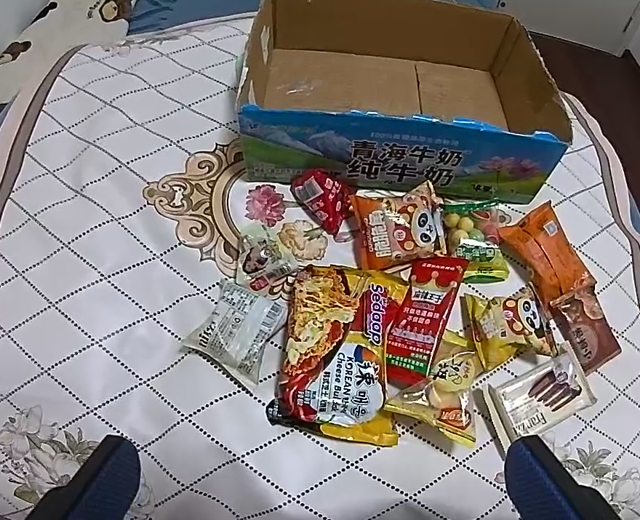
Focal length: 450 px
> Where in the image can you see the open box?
<389, 62>
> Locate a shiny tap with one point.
I can't tell, because I don't see any shiny tap.
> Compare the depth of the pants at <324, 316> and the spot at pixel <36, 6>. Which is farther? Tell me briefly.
I can't find the pants in this picture.
